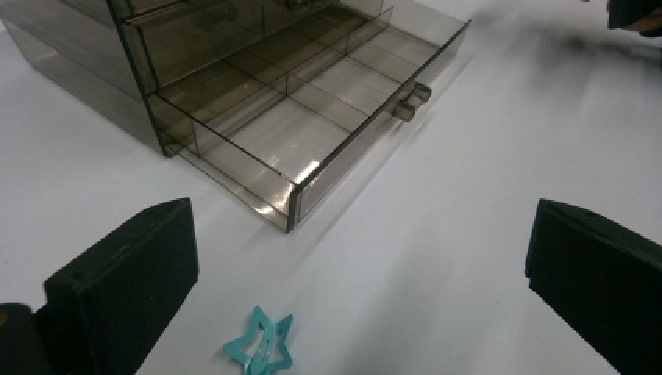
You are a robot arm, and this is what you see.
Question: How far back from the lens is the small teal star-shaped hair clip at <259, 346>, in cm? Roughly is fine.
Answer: I'd say 13 centimeters.

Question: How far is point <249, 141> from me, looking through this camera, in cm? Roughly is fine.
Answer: Somewhere near 20 centimeters.

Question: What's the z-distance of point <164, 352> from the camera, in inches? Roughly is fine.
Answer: Looks like 5 inches.

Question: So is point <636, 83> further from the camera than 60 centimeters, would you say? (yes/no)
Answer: no

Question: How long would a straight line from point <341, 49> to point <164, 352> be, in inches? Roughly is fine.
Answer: Straight line: 9 inches.

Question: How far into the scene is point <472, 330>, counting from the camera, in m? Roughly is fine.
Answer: Looks like 0.14 meters.

